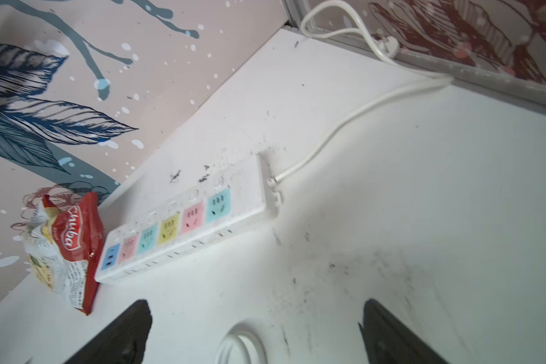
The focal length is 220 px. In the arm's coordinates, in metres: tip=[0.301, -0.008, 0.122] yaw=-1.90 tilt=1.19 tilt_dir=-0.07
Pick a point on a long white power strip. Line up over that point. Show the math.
Long white power strip: at (182, 227)
Going straight down, the gripper lands at: (328, 331)
Error right in the picture ≈ -0.151 m
Error up in the picture ≈ 0.110 m
Picture right, in the arm's axes = (cos(yaw), sin(yaw)) = (cos(-1.90), sin(-1.90)) = (-0.323, -0.946)
Picture up, in the arm's axes = (-sin(yaw), cos(yaw)) = (0.946, -0.323)
Move = error right * picture right + error up * picture up = -0.151 * (-0.323, -0.946) + 0.110 * (0.946, -0.323) = (0.153, 0.107) m
Goal = tip + move = (0.301, -0.008) + (0.153, 0.107) = (0.454, 0.099) m
Distance to move = sqrt(0.153^2 + 0.107^2) = 0.187 m
Already lined up (within 0.02 m)? 0.187 >= 0.02, so no
